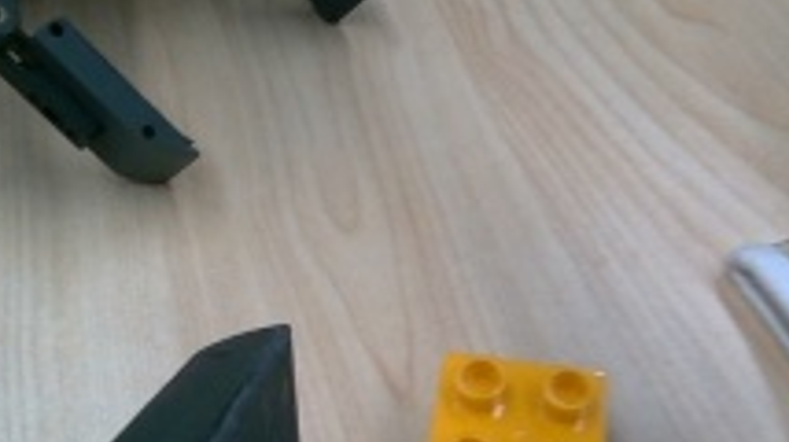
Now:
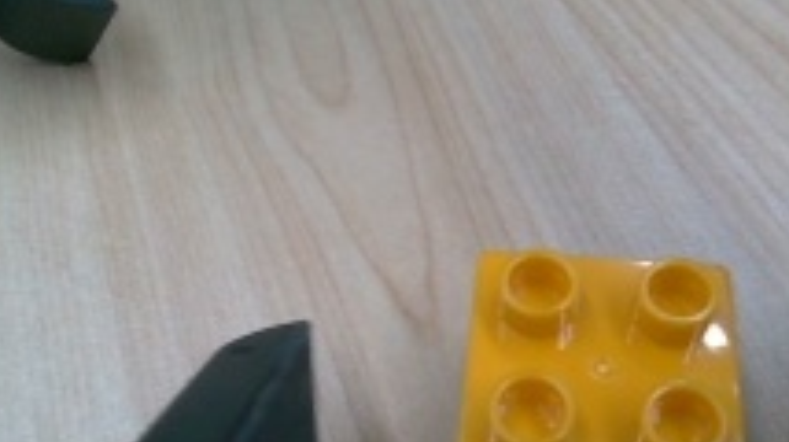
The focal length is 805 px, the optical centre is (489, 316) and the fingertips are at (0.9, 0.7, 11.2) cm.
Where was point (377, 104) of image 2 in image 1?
[379, 232]
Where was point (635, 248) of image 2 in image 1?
[555, 350]
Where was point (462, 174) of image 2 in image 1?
[437, 289]
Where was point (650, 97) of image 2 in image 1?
[576, 240]
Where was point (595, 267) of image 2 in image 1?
[518, 368]
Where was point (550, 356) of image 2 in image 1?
[485, 424]
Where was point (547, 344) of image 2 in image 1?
[484, 416]
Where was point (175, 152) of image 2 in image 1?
[230, 258]
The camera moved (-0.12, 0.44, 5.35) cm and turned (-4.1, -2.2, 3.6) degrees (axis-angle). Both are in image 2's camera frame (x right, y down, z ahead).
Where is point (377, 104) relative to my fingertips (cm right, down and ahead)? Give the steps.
In image 1: (379, 232)
Lens distortion: small
Corrected for the turn = (379, 232) rotated by (4.1, 2.2, -3.6) degrees = (403, 180)
Disparity in y = 180 - 104 = 76 px
Pixels from centre = 180 - 316 = -136 px
Depth = (focal length · move down - pixels from centre · move ahead) / disparity = (805 · 0.44 - (-136) · 5.35) / 76 = (354.2 - (-727.6)) / 76 = 1081.8 / 76 = 14.2 cm
Right of the camera = (x - centre x) · depth / focal length = (377 - 489) · 14.2 / 805 = -2.0 cm
Down from the camera = (y - centre y) · depth / focal length = (104 - 316) · 14.2 / 805 = -3.7 cm
From the fingertips = (right, down, depth) - fingertips = (-2.0, -3.7, 14.2) - (0.9, 0.7, 11.2) = (-2.9, -4.4, 3.0) cm
If I closed now, would that point be between the fingertips? no
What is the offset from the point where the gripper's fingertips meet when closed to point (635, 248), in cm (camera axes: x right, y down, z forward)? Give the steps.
In image 1: (555, 350)
Lens distortion: small
Corrected for the turn = (555, 350) rotated by (4.1, 2.2, -3.6) degrees = (586, 287)
Disparity in x = 586 - 635 = -49 px
Pixels from centre = 586 - 489 = 97 px
Depth = (focal length · move right - pixels from centre · move ahead) / disparity = (805 · (-0.12) - 97 · 5.35) / (-49) = (-96.6 - 518.95) / (-49) = -615.55 / (-49) = 12.6 cm
Right of the camera = (x - centre x) · depth / focal length = (635 - 489) · 12.6 / 805 = 2.3 cm
Down from the camera = (y - centre y) · depth / focal length = (248 - 316) · 12.6 / 805 = -1.1 cm
From the fingertips = (right, down, depth) - fingertips = (2.3, -1.1, 12.6) - (0.9, 0.7, 11.2) = (1.4, -1.8, 1.4) cm
If I closed now, would that point be between the fingertips? no
